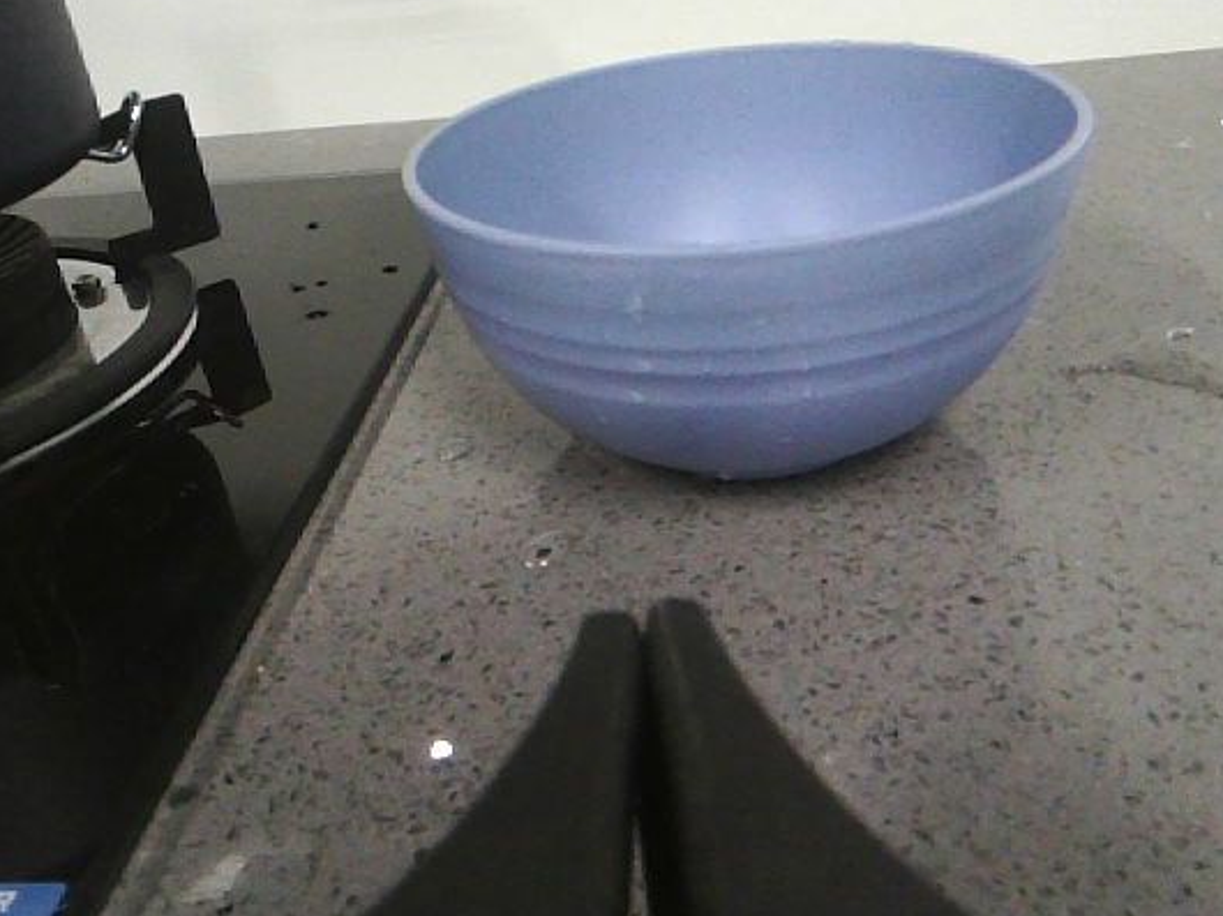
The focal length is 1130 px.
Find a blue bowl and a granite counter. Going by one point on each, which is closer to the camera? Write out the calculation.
Blue bowl: at (744, 254), depth ≈ 19.0 cm
Granite counter: at (1106, 591), depth ≈ 21.7 cm
Comparison: 19.0 < 21.7
Closer to the camera: blue bowl
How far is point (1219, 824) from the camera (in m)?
0.170
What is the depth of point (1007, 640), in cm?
20.8
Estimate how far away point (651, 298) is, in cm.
19.9
